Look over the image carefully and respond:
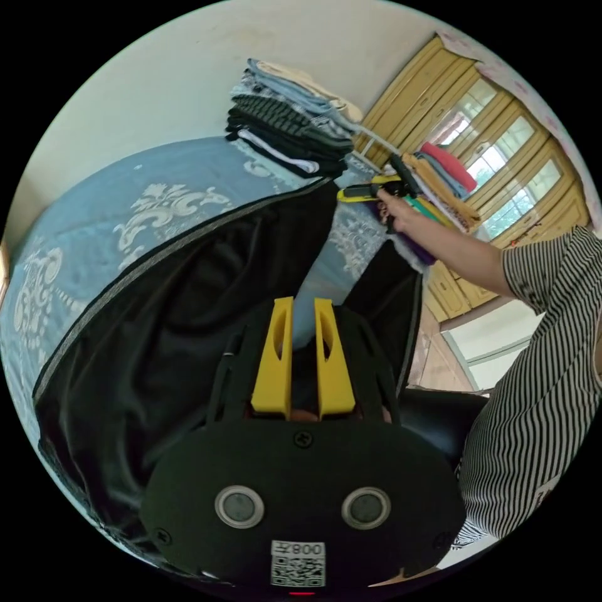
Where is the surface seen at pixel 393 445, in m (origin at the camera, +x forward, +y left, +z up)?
(0.043, -0.030, -0.046)

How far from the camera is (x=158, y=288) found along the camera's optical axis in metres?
0.21

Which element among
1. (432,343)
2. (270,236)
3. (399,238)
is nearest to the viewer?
(270,236)

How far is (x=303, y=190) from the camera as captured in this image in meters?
0.49

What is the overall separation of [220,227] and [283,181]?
0.31m

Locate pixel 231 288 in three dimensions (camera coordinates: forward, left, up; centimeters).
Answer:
(27.3, 11.7, 2.9)

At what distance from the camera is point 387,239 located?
0.58m

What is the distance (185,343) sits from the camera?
212 mm

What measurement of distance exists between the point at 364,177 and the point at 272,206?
0.71 metres

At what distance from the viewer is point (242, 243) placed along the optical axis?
313mm

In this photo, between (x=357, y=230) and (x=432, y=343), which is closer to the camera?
(x=357, y=230)

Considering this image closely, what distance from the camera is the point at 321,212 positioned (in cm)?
46.1

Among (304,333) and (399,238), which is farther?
(399,238)

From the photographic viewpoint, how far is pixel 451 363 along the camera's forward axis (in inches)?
62.61

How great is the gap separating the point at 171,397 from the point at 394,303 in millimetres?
489

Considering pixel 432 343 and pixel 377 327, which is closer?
pixel 377 327

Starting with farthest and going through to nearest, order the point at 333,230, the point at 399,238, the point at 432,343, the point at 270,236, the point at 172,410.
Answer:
the point at 432,343, the point at 399,238, the point at 333,230, the point at 270,236, the point at 172,410

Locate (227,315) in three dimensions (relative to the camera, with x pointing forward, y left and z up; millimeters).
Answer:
(254, 116, -15)

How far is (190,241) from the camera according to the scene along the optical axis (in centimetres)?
27.5

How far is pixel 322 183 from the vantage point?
0.53 m

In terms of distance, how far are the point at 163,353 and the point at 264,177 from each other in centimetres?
54.4

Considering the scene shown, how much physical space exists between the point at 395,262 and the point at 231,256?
48.3 centimetres

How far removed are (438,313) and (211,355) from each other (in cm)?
218.2
